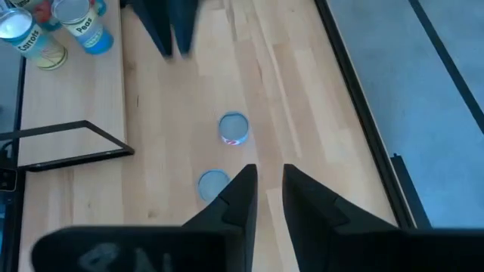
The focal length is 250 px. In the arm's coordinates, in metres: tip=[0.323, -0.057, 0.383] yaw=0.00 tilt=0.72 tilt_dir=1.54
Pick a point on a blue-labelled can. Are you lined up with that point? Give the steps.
Blue-labelled can: at (234, 121)
Spot straight below the gripper: (241, 215)
Error right in the image ≈ -0.016 m
Error up in the image ≈ 0.189 m
Image right, in the arm's axes = (cos(yaw), sin(yaw)) = (cos(0.00), sin(0.00)) = (1.000, 0.000)
Image up, in the arm's axes = (-sin(yaw), cos(yaw)) = (0.000, 1.000)
Move = error right × image right + error up × image up = -0.016 × (1.000, 0.000) + 0.189 × (0.000, 1.000) = (-0.016, 0.189) m
Target = tip + move = (0.323, -0.057) + (-0.016, 0.189) = (0.307, 0.132) m
Length of the move = √((-0.016)² + 0.189²) = 0.190 m
Lined up (within 0.02 m)? 0.190 ≥ 0.02, so no
